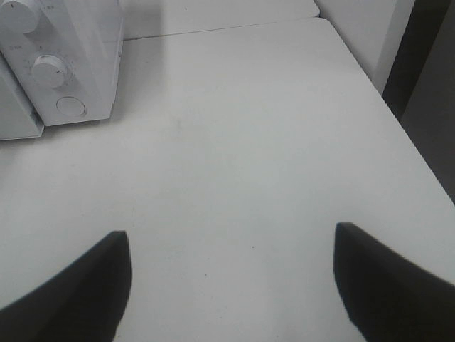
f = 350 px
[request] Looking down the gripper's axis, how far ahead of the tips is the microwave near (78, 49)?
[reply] 35.7 centimetres
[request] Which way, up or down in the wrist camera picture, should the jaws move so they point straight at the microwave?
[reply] Up
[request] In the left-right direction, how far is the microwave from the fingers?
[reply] 17.6 centimetres left
